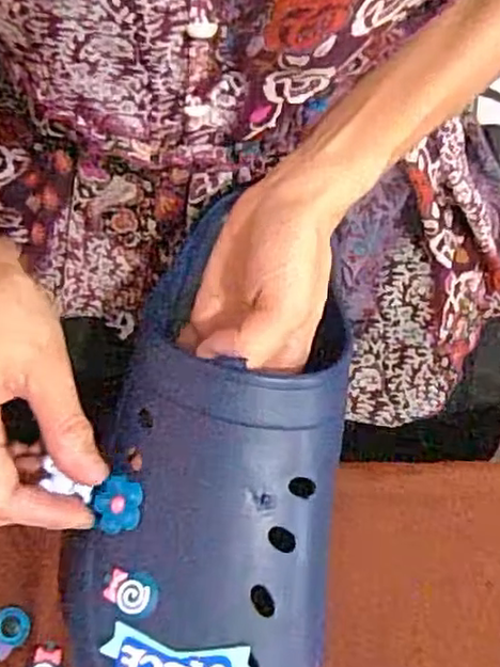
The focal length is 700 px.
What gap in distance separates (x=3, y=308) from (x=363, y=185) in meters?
0.177

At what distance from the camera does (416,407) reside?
20.02 inches

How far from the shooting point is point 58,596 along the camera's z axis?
1.197 feet

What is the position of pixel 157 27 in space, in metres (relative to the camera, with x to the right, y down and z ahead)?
(-0.039, -0.129, 0.286)

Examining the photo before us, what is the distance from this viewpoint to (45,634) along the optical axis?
361 millimetres

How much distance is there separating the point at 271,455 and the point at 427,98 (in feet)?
0.634

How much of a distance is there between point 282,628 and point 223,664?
0.102ft

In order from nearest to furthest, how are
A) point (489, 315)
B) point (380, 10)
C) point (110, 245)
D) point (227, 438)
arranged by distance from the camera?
1. point (380, 10)
2. point (227, 438)
3. point (110, 245)
4. point (489, 315)

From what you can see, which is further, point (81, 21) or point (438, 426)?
point (438, 426)

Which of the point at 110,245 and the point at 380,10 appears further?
the point at 110,245

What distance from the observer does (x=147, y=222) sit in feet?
1.505

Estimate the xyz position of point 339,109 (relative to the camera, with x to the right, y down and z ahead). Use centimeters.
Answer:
(4.5, -11.4, 35.1)

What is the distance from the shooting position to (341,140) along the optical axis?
0.335 metres

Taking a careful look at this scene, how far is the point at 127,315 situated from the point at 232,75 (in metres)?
0.223

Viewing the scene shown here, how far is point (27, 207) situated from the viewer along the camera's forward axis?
460 millimetres

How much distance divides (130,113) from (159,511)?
197 mm

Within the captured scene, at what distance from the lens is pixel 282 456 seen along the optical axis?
311 millimetres

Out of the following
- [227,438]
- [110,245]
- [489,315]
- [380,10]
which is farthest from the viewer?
[489,315]

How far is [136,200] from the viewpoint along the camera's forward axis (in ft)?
1.481

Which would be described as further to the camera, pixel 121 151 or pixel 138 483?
pixel 121 151

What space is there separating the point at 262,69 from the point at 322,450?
172mm

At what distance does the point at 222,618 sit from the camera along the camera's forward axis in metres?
0.294

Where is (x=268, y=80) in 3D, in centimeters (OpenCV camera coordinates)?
(0.9, -11.8, 32.0)
